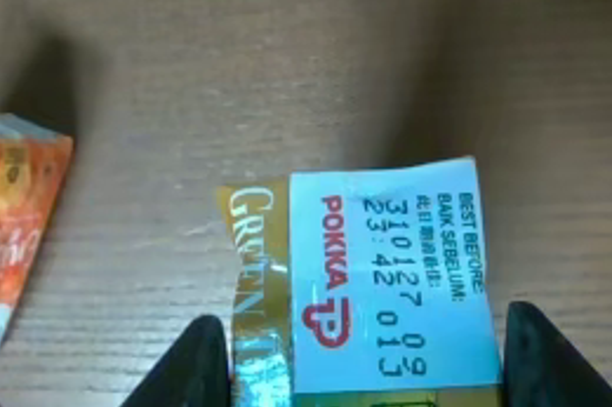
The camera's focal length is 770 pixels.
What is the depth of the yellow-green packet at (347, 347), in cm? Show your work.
Actual size: about 2.9 cm
Endpoints: (234, 353), (492, 341)
Size in the image = sqrt((492 - 234)^2 + (353 - 341)^2) = 258 px
Depth = focal length * actual size / size in the image = 770 * 2.9 / 258 = 8.7 cm
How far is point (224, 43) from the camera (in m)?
0.233
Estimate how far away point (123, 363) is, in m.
0.232
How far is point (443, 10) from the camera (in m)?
0.228
